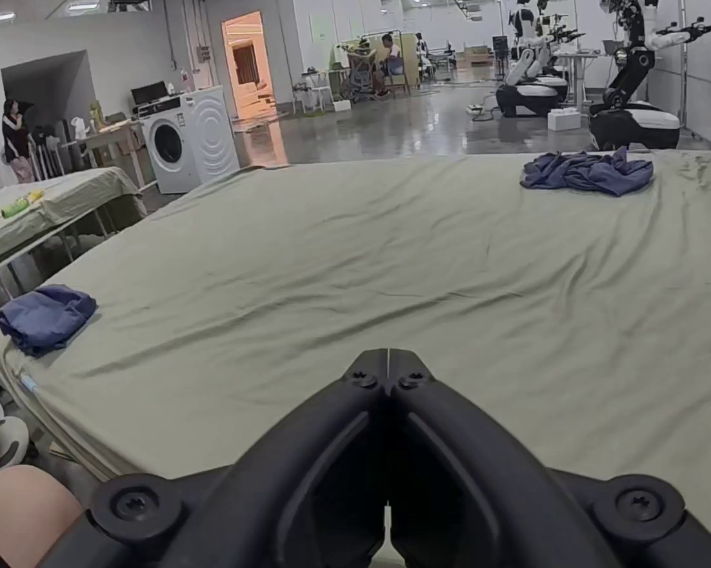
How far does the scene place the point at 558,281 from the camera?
503mm

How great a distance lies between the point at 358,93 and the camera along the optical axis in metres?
6.55

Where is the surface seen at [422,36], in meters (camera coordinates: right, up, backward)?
(1.350, 5.059, -6.272)

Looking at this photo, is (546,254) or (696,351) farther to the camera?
(546,254)

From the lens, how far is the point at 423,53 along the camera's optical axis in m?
6.39

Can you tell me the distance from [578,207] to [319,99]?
6.54m

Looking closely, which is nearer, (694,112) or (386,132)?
(694,112)

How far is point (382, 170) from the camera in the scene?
43.51 inches

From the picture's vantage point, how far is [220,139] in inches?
117.69

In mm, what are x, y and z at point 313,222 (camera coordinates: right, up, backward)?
(-99, 142, -846)

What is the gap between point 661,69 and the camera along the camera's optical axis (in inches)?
95.16

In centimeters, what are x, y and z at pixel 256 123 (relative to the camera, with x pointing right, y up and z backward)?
(-193.4, 295.1, -632.8)

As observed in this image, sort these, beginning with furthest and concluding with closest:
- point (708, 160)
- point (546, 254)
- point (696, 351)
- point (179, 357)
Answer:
point (708, 160) → point (546, 254) → point (179, 357) → point (696, 351)

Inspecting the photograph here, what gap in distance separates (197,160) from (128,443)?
9.427 ft

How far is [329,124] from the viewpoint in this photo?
16.561ft

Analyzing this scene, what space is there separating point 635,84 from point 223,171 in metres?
3.50

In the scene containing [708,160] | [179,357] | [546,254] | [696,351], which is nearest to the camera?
[696,351]

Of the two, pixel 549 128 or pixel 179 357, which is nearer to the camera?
pixel 179 357

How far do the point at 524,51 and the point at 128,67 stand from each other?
7.33 meters

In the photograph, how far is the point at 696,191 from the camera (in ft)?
2.02

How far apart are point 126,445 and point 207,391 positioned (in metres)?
0.13

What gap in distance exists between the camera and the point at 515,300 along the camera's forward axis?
49.2 cm

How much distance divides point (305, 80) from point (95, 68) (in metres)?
4.34
